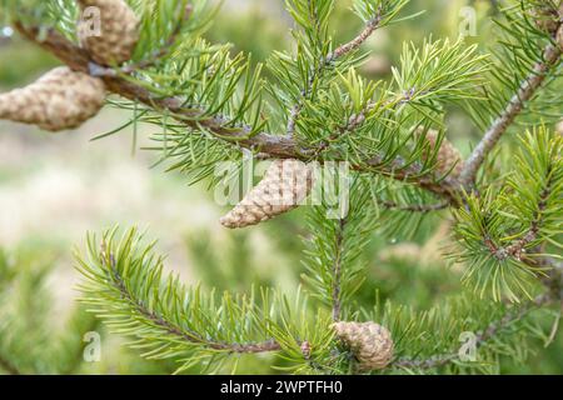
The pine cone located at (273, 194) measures 0.017 m across.
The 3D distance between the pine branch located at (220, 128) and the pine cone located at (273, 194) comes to 0.036 m.
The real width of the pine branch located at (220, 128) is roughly 0.008 m.
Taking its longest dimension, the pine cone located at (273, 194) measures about 0.045 m.
